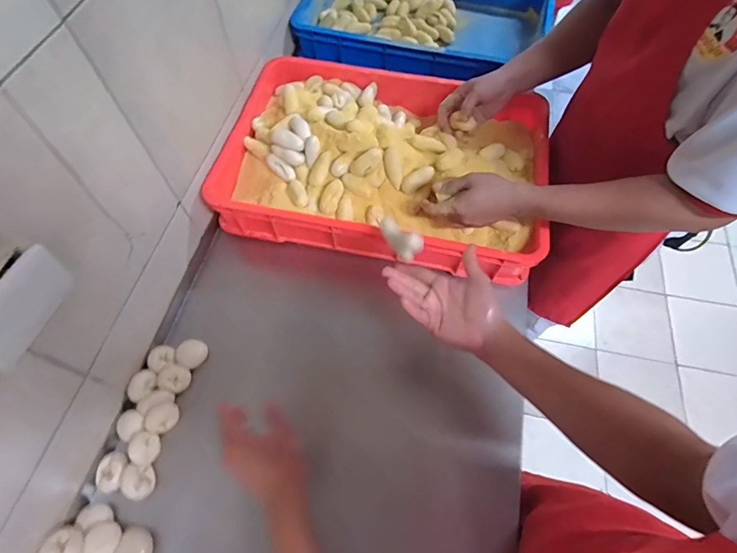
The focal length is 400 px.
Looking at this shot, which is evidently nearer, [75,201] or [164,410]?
[75,201]

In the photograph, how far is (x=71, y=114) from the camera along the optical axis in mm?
443

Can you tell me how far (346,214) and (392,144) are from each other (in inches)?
6.17

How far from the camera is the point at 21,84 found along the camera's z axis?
1.257 ft

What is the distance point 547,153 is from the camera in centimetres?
75.7

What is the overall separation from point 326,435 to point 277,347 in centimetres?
16.1

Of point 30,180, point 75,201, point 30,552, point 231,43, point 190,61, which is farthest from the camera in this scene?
point 231,43

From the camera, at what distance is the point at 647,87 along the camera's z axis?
554 mm

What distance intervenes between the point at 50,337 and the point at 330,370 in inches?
14.60

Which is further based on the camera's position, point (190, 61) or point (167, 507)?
point (190, 61)

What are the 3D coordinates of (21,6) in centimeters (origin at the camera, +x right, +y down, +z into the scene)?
(-32.0, -24.9, 37.0)

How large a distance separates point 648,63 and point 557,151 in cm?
20.6

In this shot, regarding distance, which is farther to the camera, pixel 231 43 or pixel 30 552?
pixel 231 43

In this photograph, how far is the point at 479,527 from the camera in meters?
0.568

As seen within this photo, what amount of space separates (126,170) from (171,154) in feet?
0.330

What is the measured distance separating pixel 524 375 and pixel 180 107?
2.102 feet

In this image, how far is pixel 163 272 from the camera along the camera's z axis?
2.144 ft

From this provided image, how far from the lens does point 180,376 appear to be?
0.648 m

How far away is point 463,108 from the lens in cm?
79.9

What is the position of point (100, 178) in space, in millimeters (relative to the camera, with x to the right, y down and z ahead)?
(-334, -122, 499)

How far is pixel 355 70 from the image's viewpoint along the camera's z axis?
87.0cm

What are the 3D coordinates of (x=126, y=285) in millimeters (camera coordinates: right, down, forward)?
(-347, 13, 575)

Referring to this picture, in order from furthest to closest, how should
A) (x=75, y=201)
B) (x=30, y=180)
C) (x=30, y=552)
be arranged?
(x=30, y=552), (x=75, y=201), (x=30, y=180)
